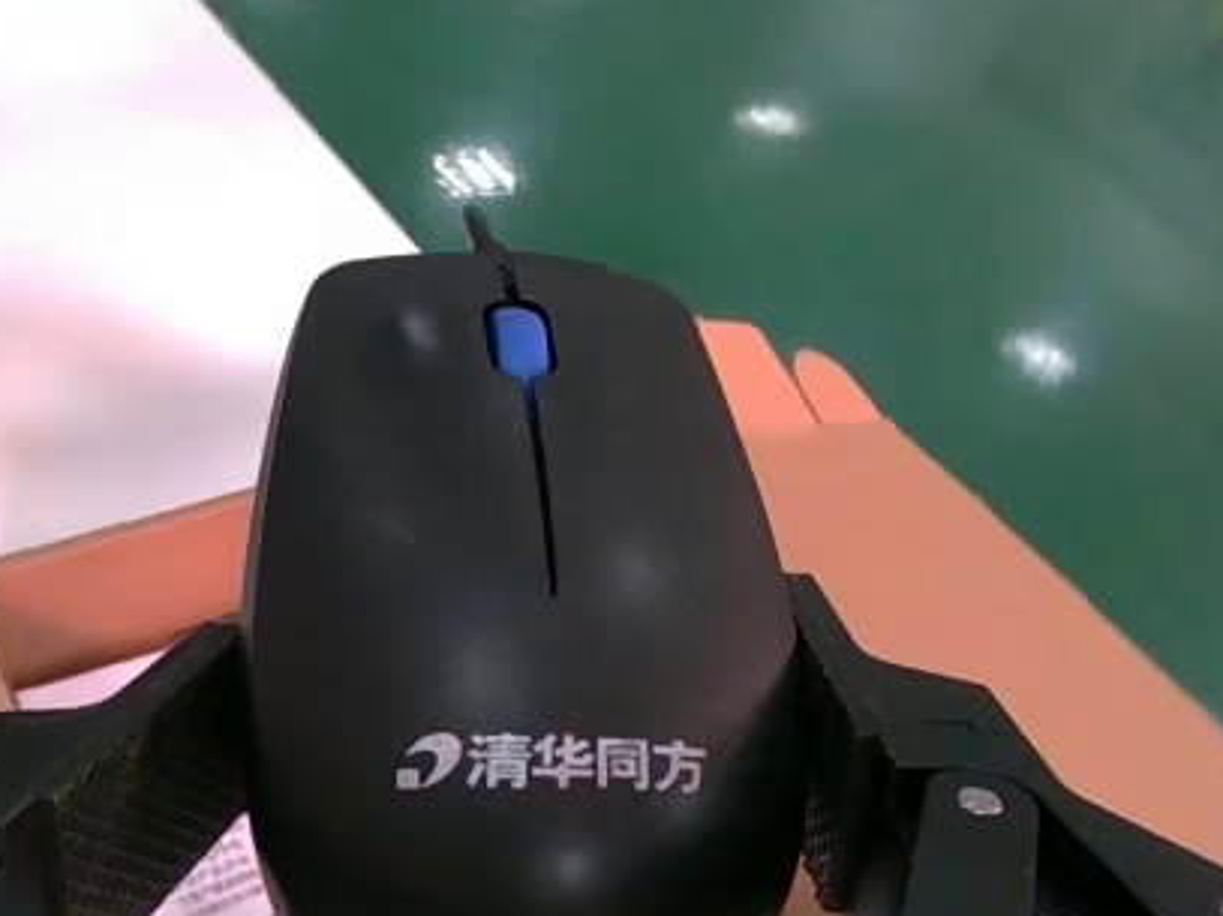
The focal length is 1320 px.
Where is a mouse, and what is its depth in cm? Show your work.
Pixel: (515, 569)
Opposite edges: (247, 687), (791, 663)
Size in the image = √((791 − 247)² + (687 − 663)²) = 545 px
True size ≈ 5.5 cm
Distance from the camera = focal length × true size ÷ size in the image = 1320 × 5.5 ÷ 545 = 13.3 cm
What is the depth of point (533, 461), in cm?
13.6
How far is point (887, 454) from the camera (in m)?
0.502
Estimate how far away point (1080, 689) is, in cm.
43.3
